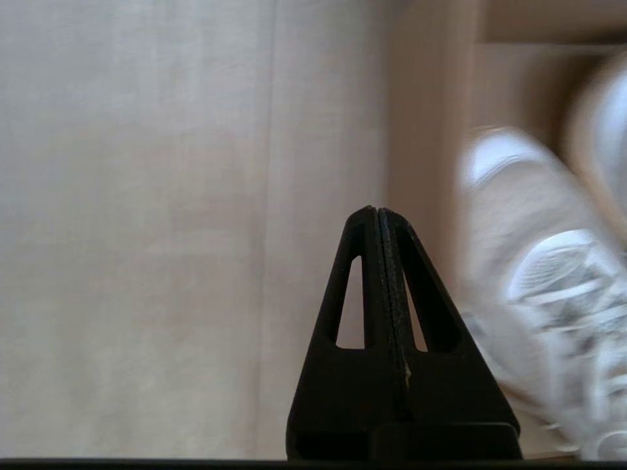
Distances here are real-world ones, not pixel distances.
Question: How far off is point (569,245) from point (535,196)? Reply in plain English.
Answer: A string stretched from point (535,196) to point (569,245) would measure 1.3 inches.

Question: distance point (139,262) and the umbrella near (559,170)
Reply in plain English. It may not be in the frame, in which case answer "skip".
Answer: skip

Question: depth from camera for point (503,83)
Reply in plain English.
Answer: In this image, the depth of point (503,83) is roughly 10.6 inches.

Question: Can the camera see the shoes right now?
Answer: yes

